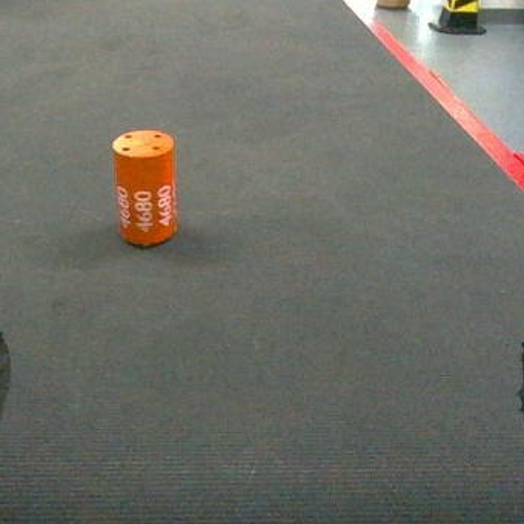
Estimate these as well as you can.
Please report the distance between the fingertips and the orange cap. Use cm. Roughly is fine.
34 cm.

